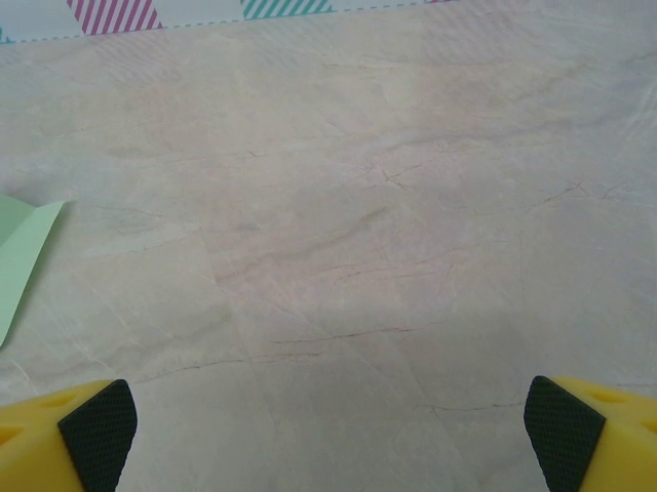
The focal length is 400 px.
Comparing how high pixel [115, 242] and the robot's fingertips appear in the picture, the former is higher.
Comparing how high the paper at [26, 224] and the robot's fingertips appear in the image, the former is higher.
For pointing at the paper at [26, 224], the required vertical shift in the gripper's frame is down.
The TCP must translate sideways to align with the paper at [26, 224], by 18 centimetres to the left.
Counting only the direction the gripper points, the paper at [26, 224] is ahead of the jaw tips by 15 centimetres.
